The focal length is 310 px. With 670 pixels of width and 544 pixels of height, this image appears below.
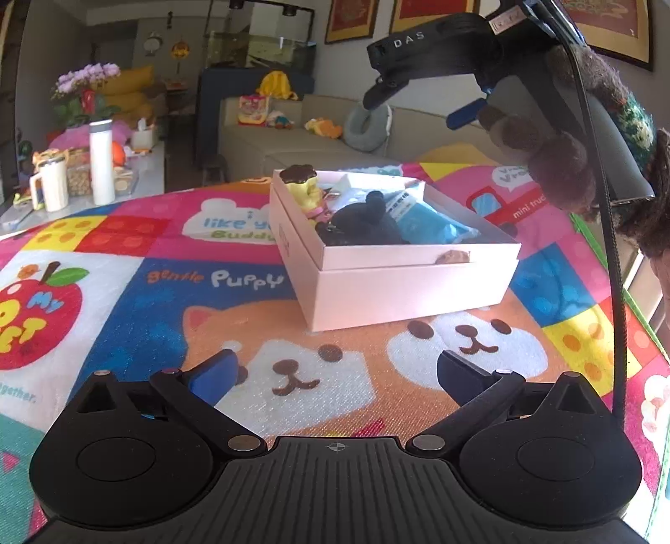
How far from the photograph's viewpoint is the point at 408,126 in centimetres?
133.2

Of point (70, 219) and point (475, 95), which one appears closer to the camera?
point (70, 219)

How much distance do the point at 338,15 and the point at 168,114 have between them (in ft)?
8.284

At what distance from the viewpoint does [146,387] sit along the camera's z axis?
0.081 metres

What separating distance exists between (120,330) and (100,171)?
664mm

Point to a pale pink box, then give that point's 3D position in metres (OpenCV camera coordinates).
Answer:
[411, 285], at (0.055, 0.007, 0.223)

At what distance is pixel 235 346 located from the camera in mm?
195

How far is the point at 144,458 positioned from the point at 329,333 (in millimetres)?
176

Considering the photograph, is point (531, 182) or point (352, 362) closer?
point (352, 362)

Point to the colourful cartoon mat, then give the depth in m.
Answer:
[126,285], 0.223 m

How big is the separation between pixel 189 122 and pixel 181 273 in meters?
3.972

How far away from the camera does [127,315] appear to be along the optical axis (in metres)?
0.195

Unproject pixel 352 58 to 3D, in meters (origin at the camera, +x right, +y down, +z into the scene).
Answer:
(0.129, -1.613, 1.918)

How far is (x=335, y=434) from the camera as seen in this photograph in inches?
5.94

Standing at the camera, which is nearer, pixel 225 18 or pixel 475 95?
pixel 475 95

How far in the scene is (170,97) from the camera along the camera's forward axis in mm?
3201

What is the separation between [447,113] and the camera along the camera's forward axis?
4.413 ft

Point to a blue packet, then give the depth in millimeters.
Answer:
(431, 218), 289 millimeters

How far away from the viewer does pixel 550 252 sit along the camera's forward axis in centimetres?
31.7

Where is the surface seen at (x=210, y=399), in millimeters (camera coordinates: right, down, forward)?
(-47, 47, 105)

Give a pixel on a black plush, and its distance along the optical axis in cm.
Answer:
(360,218), 23.7 cm
